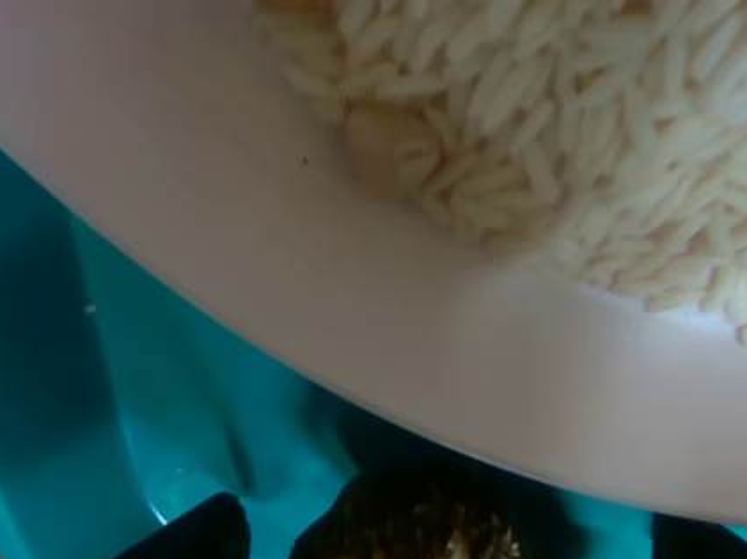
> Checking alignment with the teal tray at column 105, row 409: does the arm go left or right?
left
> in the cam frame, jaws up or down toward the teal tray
up
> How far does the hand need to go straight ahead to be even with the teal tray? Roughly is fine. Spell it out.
five millimetres
